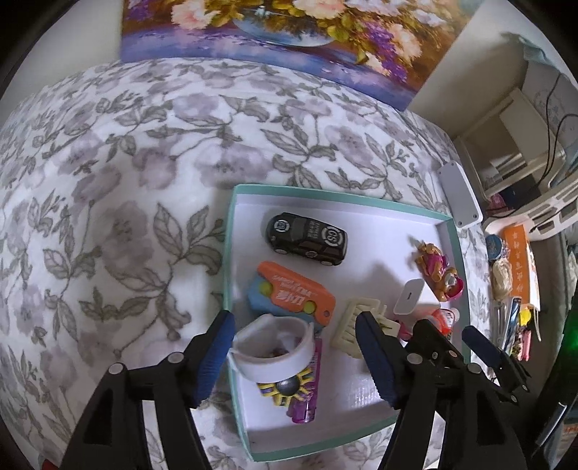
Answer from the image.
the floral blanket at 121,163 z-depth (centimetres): 17.2
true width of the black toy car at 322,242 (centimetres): 3.3
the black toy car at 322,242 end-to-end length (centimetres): 7.0
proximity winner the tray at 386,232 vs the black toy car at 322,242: black toy car
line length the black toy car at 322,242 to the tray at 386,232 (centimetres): 10.5
